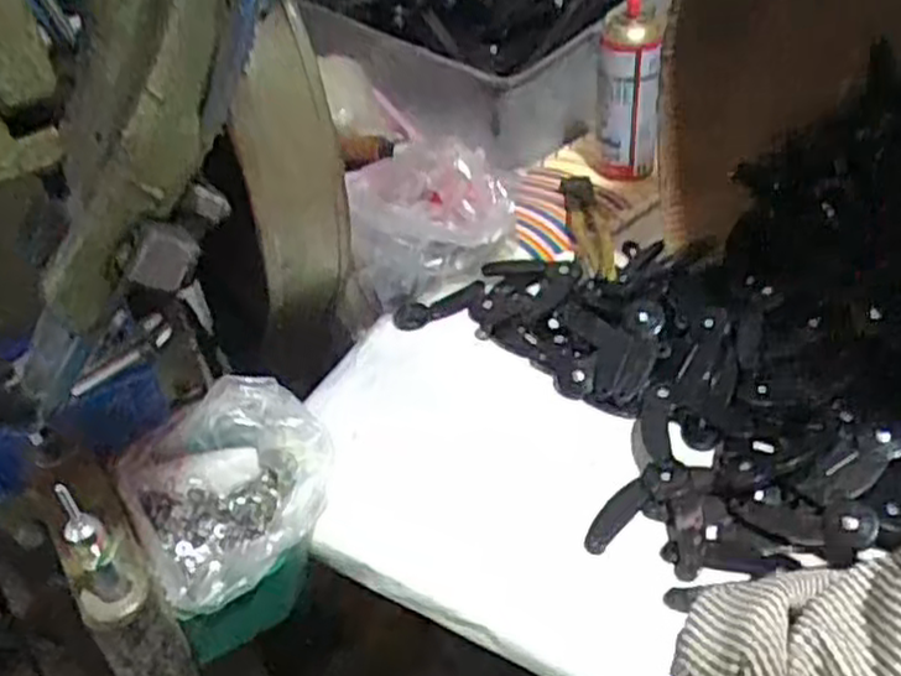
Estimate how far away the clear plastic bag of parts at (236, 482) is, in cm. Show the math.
Edge pixels: (147, 555), (320, 423)
Actual span ≈ 14.4 cm
Span in pixels = √((320 − 147)² + (555 − 423)²) = 218 px
Focal length ≈ 910 px
Depth = focal length × actual span ÷ span in pixels = 910 × 14.4 ÷ 218 = 60.1 cm
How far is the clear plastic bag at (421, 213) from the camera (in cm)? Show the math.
Edge pixels: (353, 259), (507, 187)
Actual span ≈ 14.7 cm
Span in pixels = √((507 − 353)² + (259 − 187)²) = 170 px
Depth = focal length × actual span ÷ span in pixels = 910 × 14.7 ÷ 170 = 78.7 cm
